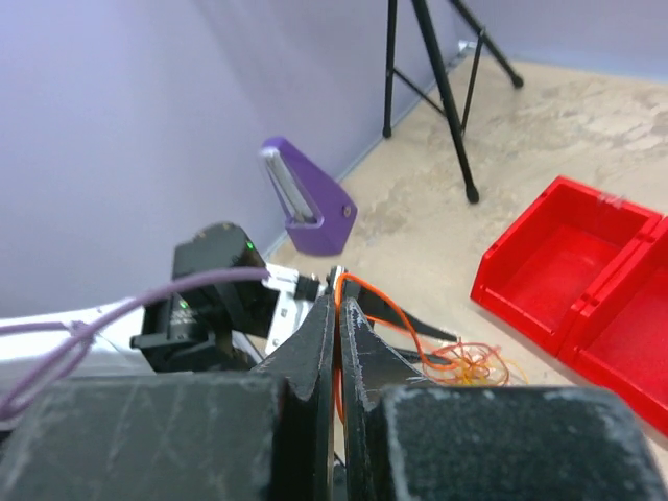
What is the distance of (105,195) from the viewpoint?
613 millimetres

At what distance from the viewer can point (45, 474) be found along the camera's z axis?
0.029 meters

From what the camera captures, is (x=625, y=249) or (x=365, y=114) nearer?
(x=625, y=249)

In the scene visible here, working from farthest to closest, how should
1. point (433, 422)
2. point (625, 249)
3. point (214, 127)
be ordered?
1. point (214, 127)
2. point (625, 249)
3. point (433, 422)

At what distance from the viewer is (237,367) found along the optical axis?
1.456 feet

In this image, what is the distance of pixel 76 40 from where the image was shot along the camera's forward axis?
0.516 m

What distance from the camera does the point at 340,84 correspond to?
764 millimetres

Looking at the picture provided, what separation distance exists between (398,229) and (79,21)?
51.5 cm

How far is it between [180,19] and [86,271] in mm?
406

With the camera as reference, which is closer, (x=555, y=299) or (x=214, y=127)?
(x=555, y=299)

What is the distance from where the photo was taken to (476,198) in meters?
0.622

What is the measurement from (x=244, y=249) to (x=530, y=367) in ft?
1.160

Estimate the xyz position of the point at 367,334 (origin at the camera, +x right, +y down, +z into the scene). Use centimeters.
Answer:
(0.6, 2.0, 10.4)

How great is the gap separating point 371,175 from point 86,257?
49.5 cm

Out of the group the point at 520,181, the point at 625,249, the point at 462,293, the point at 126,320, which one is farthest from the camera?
the point at 520,181

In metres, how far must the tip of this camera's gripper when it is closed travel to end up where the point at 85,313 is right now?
0.337

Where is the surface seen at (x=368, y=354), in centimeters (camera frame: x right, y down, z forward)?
(0.6, 2.1, 9.0)

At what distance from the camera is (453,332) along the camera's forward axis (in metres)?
0.532

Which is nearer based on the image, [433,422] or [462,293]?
[433,422]

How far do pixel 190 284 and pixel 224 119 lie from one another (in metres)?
0.438

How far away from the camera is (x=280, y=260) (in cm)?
75.0

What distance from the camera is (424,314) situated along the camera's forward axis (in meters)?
0.565

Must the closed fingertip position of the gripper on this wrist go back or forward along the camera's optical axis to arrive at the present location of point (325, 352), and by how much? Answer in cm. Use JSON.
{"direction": "back", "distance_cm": 5.7}

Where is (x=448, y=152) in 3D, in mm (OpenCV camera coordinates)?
(184, -181, 712)

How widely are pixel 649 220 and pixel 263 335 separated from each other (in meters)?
0.409

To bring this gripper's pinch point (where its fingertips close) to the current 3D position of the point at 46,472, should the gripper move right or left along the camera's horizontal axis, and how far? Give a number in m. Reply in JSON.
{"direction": "left", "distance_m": 0.020}

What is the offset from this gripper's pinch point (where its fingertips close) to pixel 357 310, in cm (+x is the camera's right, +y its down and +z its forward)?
(0.6, -0.2, -2.5)
